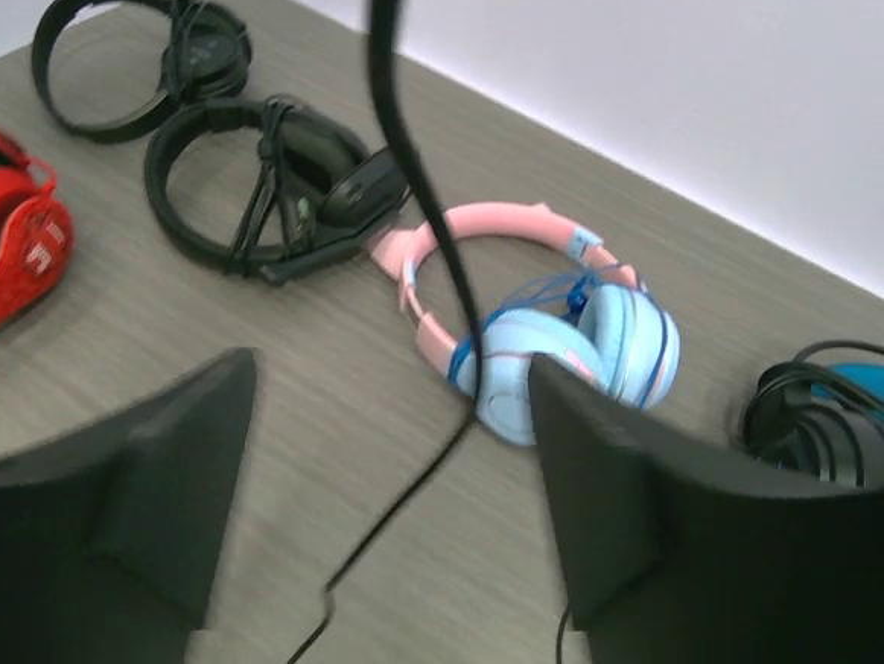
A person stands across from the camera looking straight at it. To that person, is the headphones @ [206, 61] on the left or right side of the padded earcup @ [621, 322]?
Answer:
Right
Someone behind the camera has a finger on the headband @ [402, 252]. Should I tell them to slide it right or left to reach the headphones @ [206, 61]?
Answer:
Left
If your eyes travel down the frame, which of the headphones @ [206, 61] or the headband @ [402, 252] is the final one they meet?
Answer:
The headband
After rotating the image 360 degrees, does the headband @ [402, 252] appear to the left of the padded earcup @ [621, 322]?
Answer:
Yes
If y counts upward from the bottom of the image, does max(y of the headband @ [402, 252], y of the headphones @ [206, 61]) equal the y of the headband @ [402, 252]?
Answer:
No
